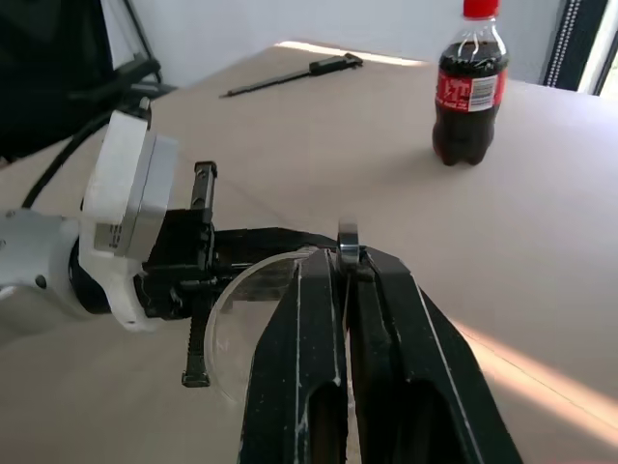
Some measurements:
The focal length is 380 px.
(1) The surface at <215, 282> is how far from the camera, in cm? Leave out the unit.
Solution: 18.9
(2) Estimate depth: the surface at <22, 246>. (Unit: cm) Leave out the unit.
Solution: 19.5
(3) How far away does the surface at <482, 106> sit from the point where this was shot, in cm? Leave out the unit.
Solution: 34.8
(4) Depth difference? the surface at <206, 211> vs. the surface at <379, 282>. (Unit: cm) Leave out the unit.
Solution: 12.5
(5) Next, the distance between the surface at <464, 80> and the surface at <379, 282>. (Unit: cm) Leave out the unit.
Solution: 32.6
